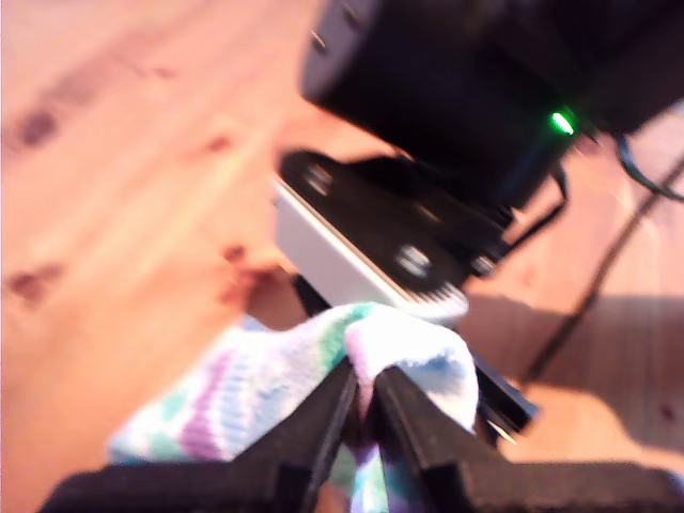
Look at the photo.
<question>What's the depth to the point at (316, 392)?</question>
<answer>0.105 m</answer>
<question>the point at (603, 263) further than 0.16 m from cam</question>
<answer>yes</answer>
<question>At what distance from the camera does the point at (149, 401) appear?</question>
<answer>0.272 m</answer>
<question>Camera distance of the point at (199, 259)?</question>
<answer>0.326 m</answer>
